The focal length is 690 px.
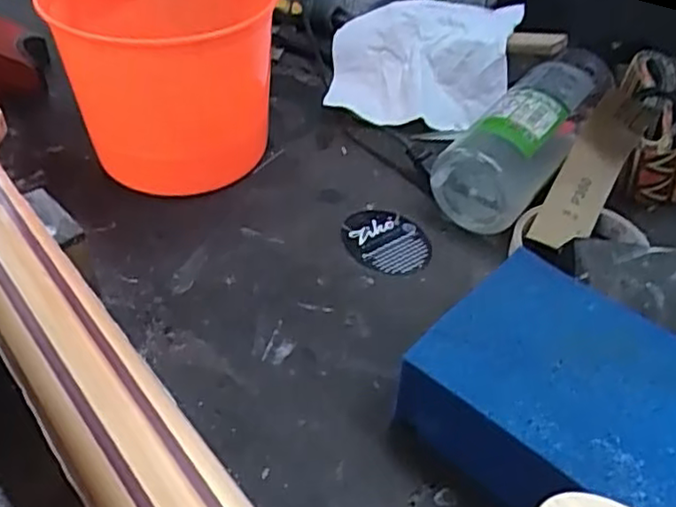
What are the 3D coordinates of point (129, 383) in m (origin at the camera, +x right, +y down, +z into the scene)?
(-0.090, 0.056, 0.299)

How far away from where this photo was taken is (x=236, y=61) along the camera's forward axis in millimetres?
429

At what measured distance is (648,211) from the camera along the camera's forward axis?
1.601 feet

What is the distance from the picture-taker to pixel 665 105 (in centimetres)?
48.8

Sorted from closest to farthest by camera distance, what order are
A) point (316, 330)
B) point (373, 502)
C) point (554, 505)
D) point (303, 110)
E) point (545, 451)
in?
point (554, 505) < point (545, 451) < point (373, 502) < point (316, 330) < point (303, 110)

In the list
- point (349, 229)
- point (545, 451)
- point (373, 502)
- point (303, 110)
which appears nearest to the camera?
point (545, 451)

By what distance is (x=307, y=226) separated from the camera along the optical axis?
1.535 feet

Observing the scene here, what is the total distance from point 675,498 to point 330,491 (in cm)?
15.1

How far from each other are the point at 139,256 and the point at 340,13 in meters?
0.325

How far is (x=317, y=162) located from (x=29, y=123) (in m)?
0.246

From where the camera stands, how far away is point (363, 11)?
25.01 inches

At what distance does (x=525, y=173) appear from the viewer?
444 mm

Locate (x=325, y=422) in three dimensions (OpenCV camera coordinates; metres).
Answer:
(-0.007, 0.088, 0.362)

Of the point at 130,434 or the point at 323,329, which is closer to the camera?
the point at 130,434

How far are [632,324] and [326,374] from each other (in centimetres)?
16.1

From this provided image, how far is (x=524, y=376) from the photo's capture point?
316mm

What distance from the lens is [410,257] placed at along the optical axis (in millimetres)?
450

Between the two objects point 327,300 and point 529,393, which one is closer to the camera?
point 529,393

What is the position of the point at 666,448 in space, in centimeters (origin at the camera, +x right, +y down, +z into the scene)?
(13.8, 8.2, 29.0)

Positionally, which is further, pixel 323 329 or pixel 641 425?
pixel 323 329

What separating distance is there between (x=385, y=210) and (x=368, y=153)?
65 mm

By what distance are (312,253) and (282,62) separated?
252 millimetres

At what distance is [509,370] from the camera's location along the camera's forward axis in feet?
1.047
